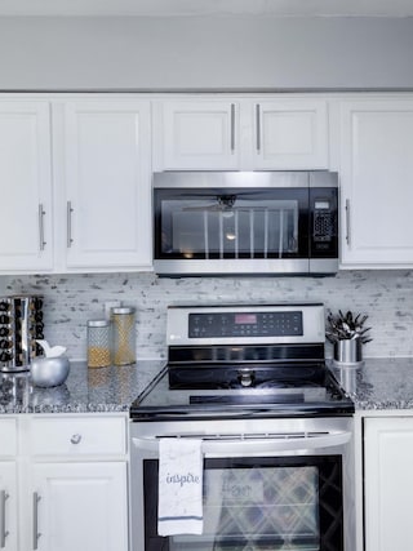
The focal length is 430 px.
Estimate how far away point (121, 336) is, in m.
2.080
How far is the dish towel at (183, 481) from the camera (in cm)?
141.6
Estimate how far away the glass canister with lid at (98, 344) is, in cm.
203.1
